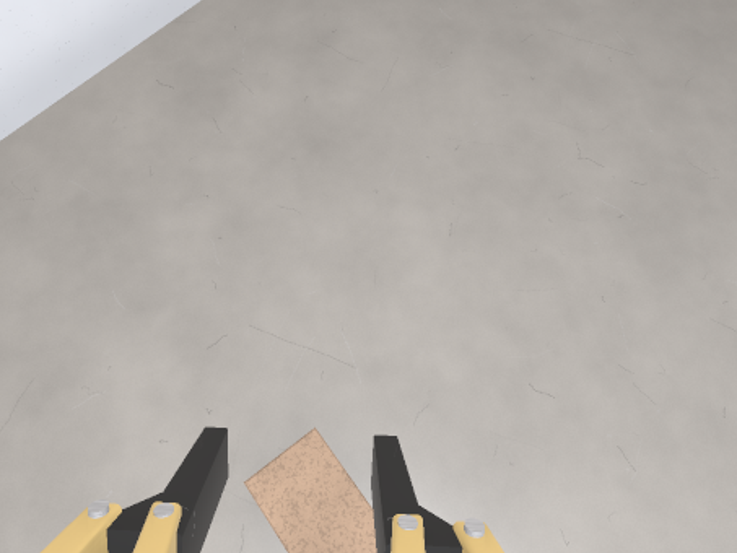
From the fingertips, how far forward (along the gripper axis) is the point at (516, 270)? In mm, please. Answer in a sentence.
The point at (516, 270) lies ahead of the gripper tips, along the gripper axis, by 157 mm.
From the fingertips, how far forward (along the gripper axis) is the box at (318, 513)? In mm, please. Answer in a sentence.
The box at (318, 513) lies ahead of the gripper tips, along the gripper axis, by 54 mm.
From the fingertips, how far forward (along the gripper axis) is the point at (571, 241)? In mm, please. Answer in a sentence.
The point at (571, 241) lies ahead of the gripper tips, along the gripper axis, by 170 mm.
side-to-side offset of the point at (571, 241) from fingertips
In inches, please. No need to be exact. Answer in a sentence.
The TCP must translate sideways to align with the point at (571, 241), by 6 in right.
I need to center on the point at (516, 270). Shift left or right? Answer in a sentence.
With respect to the fingers, the point at (516, 270) is located on the right.
